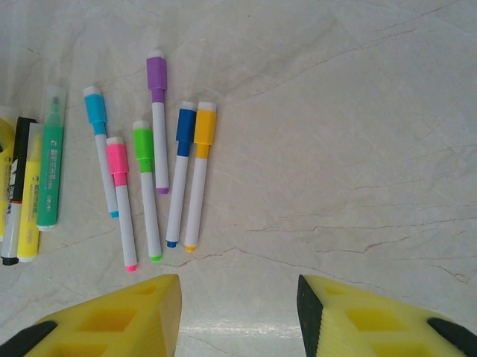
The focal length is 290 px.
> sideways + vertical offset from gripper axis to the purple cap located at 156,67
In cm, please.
It's 6.3 centimetres to the left and 5.1 centimetres up in the gripper's frame.
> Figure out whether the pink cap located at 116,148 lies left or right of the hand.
Should be left.
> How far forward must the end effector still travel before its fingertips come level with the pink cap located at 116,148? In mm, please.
159 millimetres along the approach axis.
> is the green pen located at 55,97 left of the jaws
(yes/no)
Yes
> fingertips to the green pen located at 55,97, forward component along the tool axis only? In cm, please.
Still 21.1 centimetres.
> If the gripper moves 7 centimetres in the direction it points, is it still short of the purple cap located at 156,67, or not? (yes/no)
Yes
